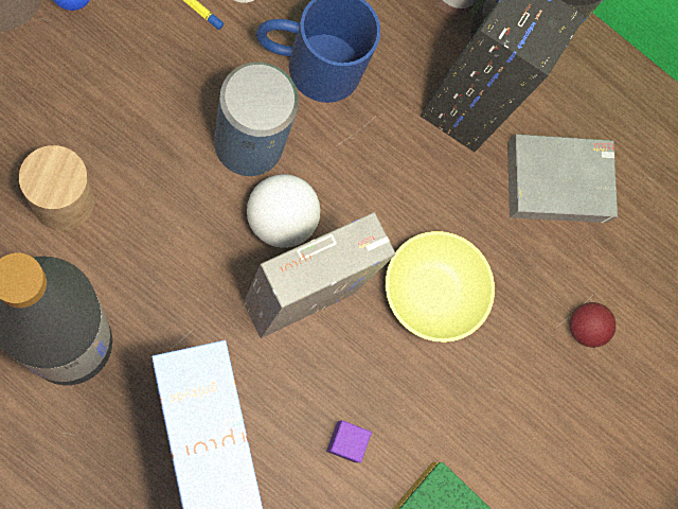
The distance from the camera to the box located at (501, 68) comes out to 31 in.
The distance from the camera to the can located at (254, 118) comes out to 31 in.
The distance from the camera to the ball located at (592, 325) comes out to 35 in.
